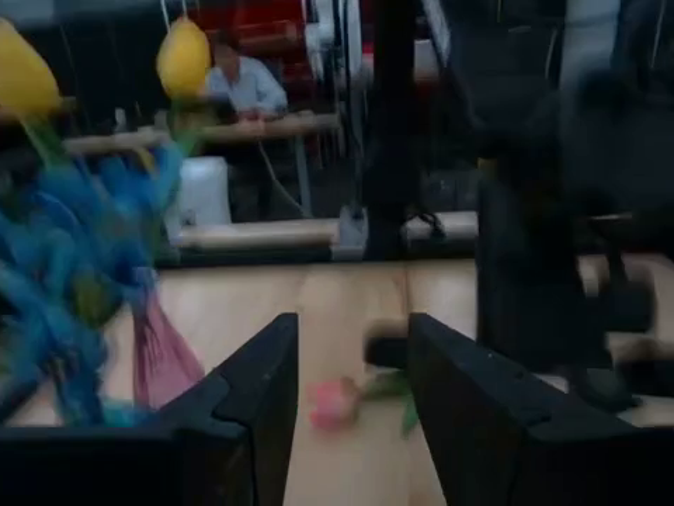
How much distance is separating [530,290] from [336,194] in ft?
10.306

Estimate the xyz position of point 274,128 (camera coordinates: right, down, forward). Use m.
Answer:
(-0.383, -0.756, 2.765)

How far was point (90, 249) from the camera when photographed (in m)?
0.177

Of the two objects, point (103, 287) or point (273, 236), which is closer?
point (103, 287)

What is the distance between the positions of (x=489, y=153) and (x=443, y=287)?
342 millimetres

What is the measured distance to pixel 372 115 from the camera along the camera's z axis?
0.557 m

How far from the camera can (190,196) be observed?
101.12 inches

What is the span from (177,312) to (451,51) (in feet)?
1.523

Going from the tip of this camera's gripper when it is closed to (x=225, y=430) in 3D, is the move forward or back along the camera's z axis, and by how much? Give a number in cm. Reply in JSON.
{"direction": "back", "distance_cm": 5.6}

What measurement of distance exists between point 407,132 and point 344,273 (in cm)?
21.7

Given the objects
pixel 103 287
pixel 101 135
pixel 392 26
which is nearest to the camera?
pixel 103 287

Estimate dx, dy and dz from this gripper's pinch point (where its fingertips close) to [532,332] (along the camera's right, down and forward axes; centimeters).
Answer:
(9.3, 2.0, 12.3)

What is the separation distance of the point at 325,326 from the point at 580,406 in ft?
1.577

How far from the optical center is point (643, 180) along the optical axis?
206 mm

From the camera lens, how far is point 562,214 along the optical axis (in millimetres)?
228

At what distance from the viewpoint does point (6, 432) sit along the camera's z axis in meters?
0.033

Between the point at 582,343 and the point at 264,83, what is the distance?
9.827 ft

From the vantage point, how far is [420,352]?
0.320 feet

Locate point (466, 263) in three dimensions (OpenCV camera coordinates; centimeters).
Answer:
(18.2, 1.5, 64.7)

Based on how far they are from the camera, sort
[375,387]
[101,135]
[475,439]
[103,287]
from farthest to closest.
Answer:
[101,135], [375,387], [103,287], [475,439]

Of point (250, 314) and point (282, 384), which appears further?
point (250, 314)

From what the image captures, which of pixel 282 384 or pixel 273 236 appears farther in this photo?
pixel 273 236

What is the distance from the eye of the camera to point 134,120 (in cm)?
317.8

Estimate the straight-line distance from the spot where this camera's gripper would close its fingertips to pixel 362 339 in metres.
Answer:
0.405

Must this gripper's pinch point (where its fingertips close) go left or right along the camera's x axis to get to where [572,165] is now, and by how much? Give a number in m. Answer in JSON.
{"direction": "right", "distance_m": 0.100}

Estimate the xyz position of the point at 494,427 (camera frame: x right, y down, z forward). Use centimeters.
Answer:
(2.3, 2.6, 6.7)

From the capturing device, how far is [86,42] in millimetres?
3613
